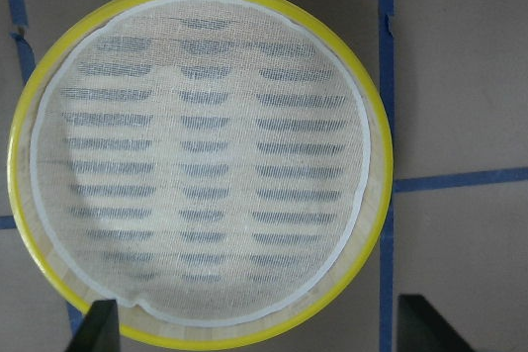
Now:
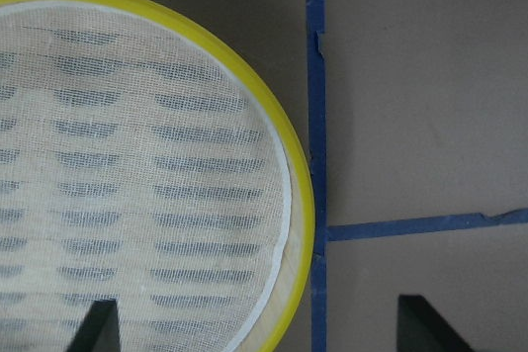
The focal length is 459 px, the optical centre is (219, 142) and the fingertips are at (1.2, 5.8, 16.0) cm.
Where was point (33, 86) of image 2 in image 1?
[165, 64]
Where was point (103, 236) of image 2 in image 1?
[215, 185]
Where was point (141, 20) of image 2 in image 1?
[252, 8]
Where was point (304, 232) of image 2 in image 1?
[384, 175]
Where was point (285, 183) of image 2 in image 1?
[365, 138]
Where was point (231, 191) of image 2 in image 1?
[319, 146]
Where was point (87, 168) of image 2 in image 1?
[205, 129]
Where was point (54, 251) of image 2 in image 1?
[177, 197]
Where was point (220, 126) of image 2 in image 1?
[311, 93]
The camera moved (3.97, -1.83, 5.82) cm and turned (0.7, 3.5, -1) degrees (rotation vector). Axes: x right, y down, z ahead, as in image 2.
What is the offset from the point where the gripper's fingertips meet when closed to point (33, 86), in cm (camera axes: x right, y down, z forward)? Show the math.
In image 1: (165, 64)
Lens distortion: small
Corrected for the turn = (165, 64) rotated by (-0.7, -3.5, 1) degrees = (138, 68)
Disparity in x = 138 − 33 = 105 px
Pixels from centre = 138 − 219 = -81 px
Depth = (focal length × move right − pixels from centre × move ahead) ÷ disparity = (459 × 3.97 − (-81) × 5.82) ÷ 105 = (1822.23 − (-471.42)) ÷ 105 = 2293.65 ÷ 105 = 21.8 cm
Right of the camera = (x − centre x) × depth ÷ focal length = (33 − 219) × 21.8 ÷ 459 = -8.8 cm
Down from the camera = (y − centre y) × depth ÷ focal length = (86 − 142) × 21.8 ÷ 459 = -2.7 cm
From the fingertips = (right, down, depth) − fingertips = (-8.8, -2.7, 21.8) − (1.2, 5.8, 16.0) = (-10.0, -8.5, 5.8) cm
If I closed now, would that point be between the fingertips? no
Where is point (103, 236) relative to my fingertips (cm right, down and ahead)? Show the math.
In image 1: (215, 185)
Lens distortion: small
Corrected for the turn = (215, 185) rotated by (-0.7, -3.5, 1) degrees = (186, 190)
Disparity in x = 186 − 103 = 83 px
Pixels from centre = 186 − 219 = -33 px
Depth = (focal length × move right − pixels from centre × move ahead) ÷ disparity = (459 × 3.97 − (-33) × 5.82) ÷ 83 = (1822.23 − (-192.06)) ÷ 83 = 2014.29 ÷ 83 = 24.3 cm
Right of the camera = (x − centre x) × depth ÷ focal length = (103 − 219) × 24.3 ÷ 459 = -6.1 cm
Down from the camera = (y − centre y) × depth ÷ focal length = (236 − 142) × 24.3 ÷ 459 = 5.0 cm
From the fingertips = (right, down, depth) − fingertips = (-6.1, 5.0, 24.3) − (1.2, 5.8, 16.0) = (-7.3, -0.8, 8.3) cm
If I closed now, would that point be between the fingertips? no
